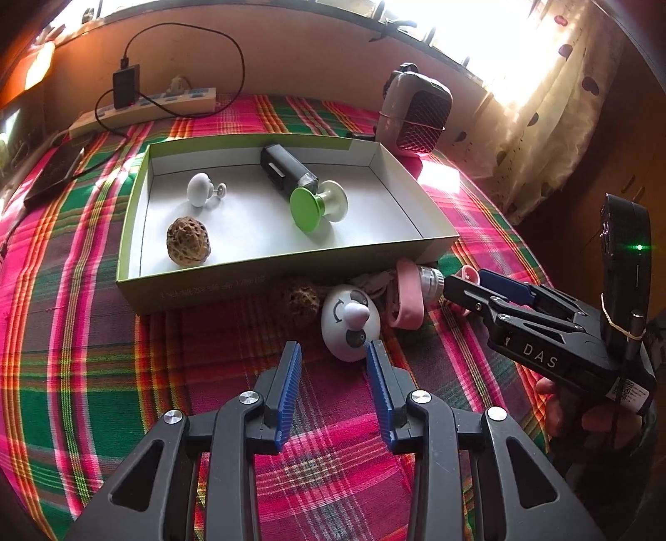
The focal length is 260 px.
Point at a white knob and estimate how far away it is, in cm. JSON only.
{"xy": [354, 314], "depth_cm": 13.3}
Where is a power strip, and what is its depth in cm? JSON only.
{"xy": [200, 100], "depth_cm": 26.3}
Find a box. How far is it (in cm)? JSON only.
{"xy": [257, 245], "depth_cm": 17.0}
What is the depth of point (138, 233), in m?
0.132
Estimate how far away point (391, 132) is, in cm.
29.7
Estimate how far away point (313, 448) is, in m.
0.110
